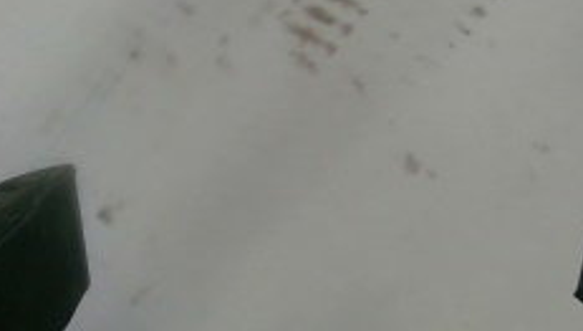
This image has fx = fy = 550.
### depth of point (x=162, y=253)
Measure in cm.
25.5 centimeters

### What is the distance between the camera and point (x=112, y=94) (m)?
0.252 meters

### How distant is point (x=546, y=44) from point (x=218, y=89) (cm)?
15.0 centimeters

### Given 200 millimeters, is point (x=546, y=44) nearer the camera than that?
no

